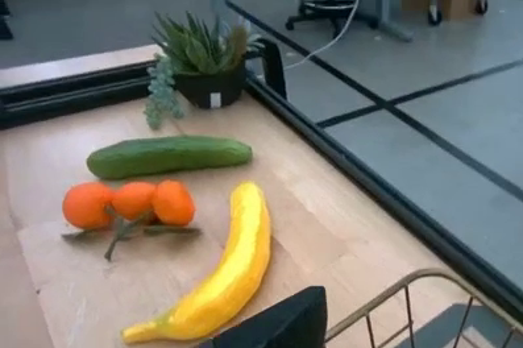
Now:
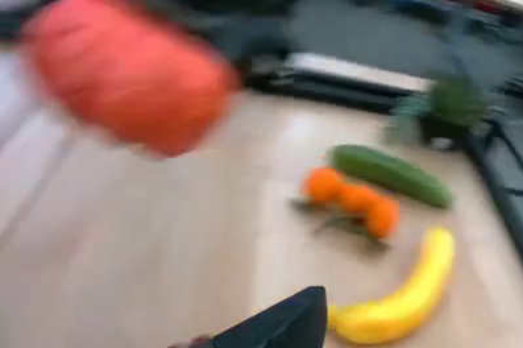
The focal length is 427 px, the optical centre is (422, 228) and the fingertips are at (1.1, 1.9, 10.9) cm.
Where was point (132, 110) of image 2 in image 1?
out of view
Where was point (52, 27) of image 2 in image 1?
out of view
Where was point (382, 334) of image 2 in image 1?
[218, 314]
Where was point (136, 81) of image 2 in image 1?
out of view
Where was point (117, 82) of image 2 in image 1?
out of view
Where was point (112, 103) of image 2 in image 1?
out of view
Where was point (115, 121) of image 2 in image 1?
out of view
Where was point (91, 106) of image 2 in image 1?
out of view
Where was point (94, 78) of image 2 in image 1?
out of view
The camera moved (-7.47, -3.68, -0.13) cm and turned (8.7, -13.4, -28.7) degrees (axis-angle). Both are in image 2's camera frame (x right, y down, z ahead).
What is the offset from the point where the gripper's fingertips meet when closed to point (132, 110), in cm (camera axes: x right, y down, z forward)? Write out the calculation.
Same point in image 1: out of view, so can't triangulate
Depth by eye ~ 17.8 cm
Right of the camera ~ -12.3 cm
Down from the camera ~ -5.0 cm
From the fingertips = (right, down, depth) - fingertips = (-12.3, -5.0, 17.8) - (1.1, 1.9, 10.9) = (-13.4, -6.9, 6.9) cm
If I closed now, would that point be between the fingertips? no
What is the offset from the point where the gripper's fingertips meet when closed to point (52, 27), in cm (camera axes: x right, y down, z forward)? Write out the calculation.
Same point in image 1: out of view, so can't triangulate
Depth by eye ~ 17.5 cm
Right of the camera ~ -15.4 cm
Down from the camera ~ -8.4 cm
From the fingertips = (right, down, depth) - fingertips = (-15.4, -8.4, 17.5) - (1.1, 1.9, 10.9) = (-16.5, -10.3, 6.6) cm
If I closed now, would that point be between the fingertips? no
